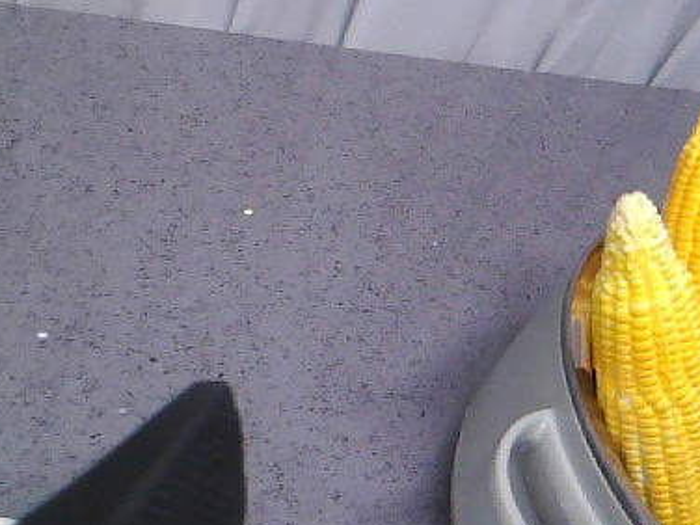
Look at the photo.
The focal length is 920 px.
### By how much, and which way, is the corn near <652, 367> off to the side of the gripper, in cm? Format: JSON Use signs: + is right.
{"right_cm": 6.1}

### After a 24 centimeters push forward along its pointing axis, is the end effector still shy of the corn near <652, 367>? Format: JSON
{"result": false}

